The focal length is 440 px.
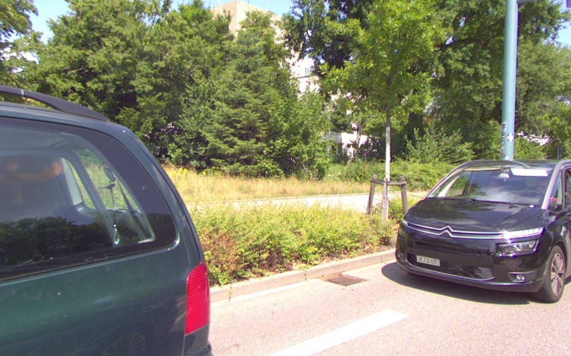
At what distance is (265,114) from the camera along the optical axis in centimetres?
2048

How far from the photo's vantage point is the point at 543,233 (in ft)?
16.6

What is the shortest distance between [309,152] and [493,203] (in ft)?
45.1

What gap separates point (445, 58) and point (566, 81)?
723 inches

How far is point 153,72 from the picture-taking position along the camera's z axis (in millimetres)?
22404

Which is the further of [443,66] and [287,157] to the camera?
[443,66]

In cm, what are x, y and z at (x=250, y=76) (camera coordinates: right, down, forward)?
(-166, -458, 2043)

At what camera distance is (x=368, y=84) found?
9022 millimetres

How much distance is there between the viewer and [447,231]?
5476 mm

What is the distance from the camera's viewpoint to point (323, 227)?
6.75m

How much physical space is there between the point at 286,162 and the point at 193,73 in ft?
28.4

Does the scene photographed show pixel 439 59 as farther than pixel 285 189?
Yes

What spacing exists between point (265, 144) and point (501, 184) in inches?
528

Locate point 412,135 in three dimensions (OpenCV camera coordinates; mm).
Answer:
(7559, -2473, 27420)

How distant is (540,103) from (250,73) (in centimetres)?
2472

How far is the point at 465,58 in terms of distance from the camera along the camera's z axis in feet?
81.0

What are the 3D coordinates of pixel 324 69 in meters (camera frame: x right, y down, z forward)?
(0.75, -2.04, 8.69)

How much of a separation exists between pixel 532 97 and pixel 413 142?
16985 mm

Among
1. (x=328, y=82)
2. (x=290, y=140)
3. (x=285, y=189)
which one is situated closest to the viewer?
(x=328, y=82)

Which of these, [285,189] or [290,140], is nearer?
[285,189]

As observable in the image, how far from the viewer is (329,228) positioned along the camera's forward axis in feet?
22.7

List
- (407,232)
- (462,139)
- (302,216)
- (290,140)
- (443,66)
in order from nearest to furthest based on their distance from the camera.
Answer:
(407,232), (302,216), (290,140), (443,66), (462,139)

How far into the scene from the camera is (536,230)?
17.3 feet
